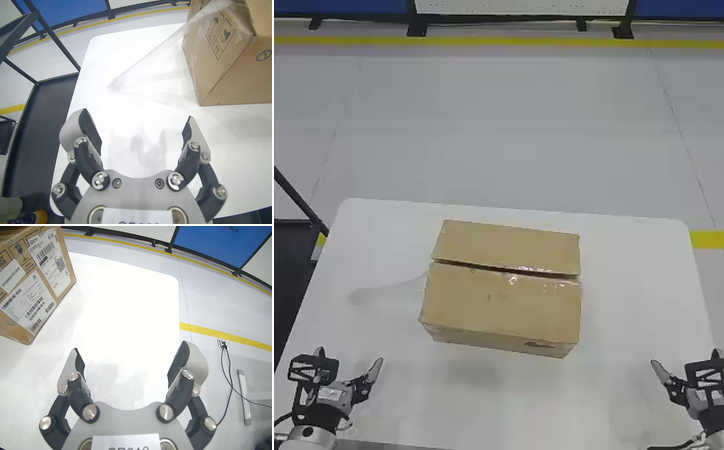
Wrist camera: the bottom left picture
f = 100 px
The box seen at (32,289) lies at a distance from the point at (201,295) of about 175.9 centimetres.
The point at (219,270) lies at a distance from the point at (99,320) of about 270.0 centimetres.
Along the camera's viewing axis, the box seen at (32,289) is 18.9 centimetres out.
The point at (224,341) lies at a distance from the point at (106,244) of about 221.6 centimetres.
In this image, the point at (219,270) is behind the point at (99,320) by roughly 159.4 centimetres.
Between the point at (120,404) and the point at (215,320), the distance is 149.6 centimetres.
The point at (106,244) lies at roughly 162.9 centimetres from the camera.
